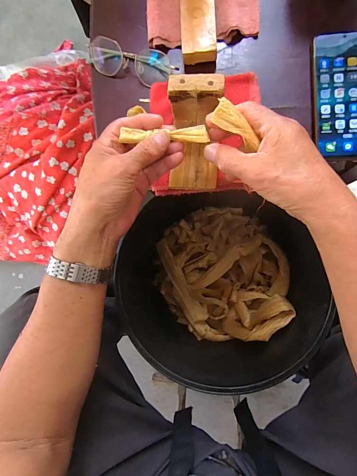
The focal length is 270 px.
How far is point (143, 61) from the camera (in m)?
0.356
